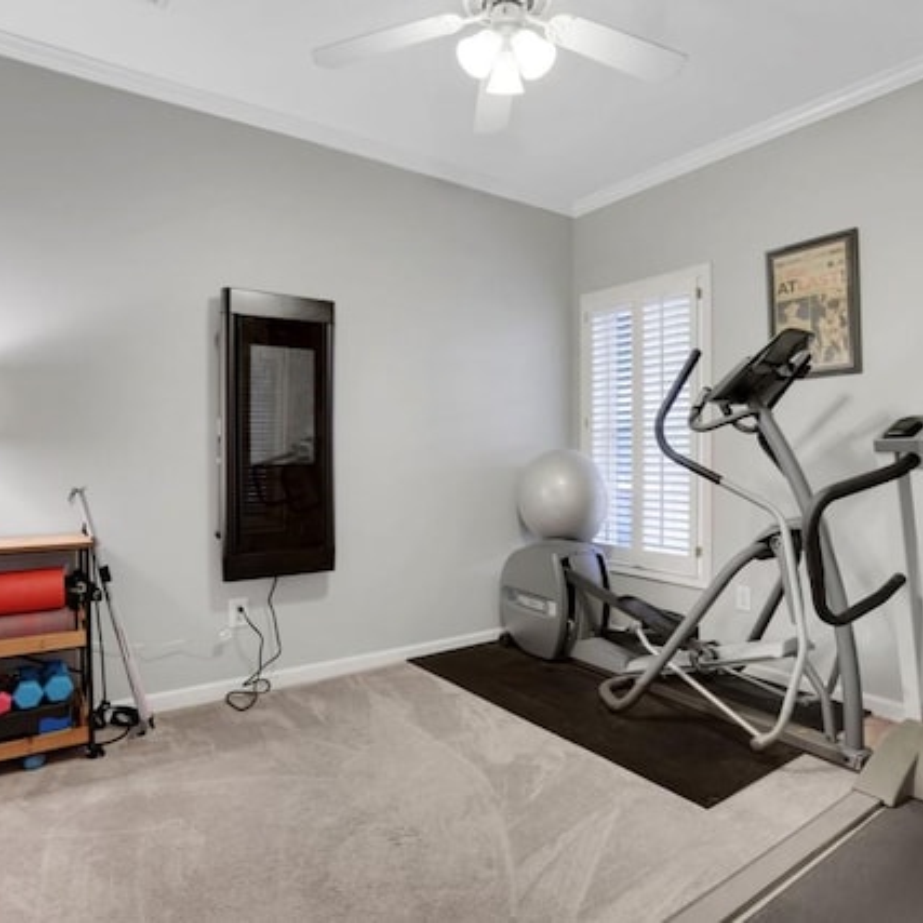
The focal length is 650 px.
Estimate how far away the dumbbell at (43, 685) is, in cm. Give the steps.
Edge pixels: (12, 692), (74, 681)
Physical span ≈ 22.7 cm
Span in the image = sqrt((74 - 12)^2 + (692 - 681)^2) = 63 px
Depth = focal length * physical span / span in the image = 650 * 22.7 / 63 = 234.2 cm
